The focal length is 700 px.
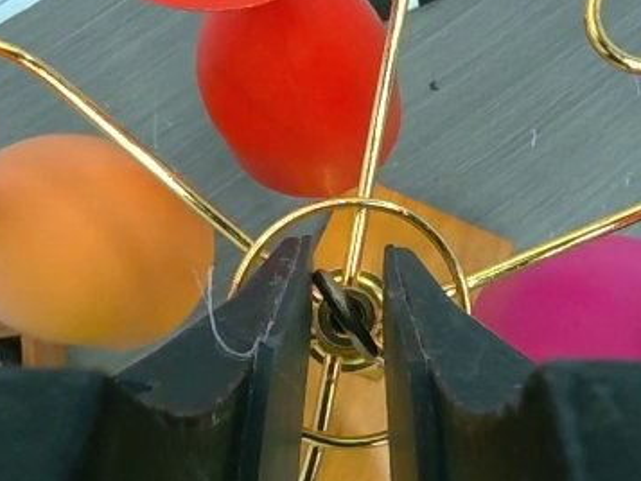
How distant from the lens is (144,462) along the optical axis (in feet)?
0.146

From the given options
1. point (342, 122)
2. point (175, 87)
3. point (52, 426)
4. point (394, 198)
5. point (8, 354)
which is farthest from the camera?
point (175, 87)

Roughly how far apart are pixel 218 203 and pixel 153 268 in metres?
0.255

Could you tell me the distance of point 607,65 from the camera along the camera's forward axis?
1.649 feet

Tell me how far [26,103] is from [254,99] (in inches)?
13.64

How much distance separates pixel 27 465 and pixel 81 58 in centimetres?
54.0

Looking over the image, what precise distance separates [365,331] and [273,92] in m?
0.112

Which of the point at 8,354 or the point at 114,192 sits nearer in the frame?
the point at 114,192

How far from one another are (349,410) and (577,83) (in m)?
0.284

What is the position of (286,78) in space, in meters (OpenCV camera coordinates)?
(-0.011, -0.054, 0.230)

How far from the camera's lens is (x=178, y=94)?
516 millimetres

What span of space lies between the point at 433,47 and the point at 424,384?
18.52 inches

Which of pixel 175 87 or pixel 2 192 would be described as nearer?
pixel 2 192

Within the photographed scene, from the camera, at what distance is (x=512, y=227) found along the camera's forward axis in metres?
0.485

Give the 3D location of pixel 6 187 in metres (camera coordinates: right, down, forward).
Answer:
(-0.095, -0.016, 0.217)

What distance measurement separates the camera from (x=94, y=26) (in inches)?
20.89

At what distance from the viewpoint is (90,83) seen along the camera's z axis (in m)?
0.522

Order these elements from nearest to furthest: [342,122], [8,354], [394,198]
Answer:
[342,122], [8,354], [394,198]

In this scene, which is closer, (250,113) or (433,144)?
(250,113)

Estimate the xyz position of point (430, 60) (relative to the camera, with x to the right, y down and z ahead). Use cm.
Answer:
(8.2, -13.4, 51.1)

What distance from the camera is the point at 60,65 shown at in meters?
0.526

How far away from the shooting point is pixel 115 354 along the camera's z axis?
481 millimetres

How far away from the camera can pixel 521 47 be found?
50.9 cm
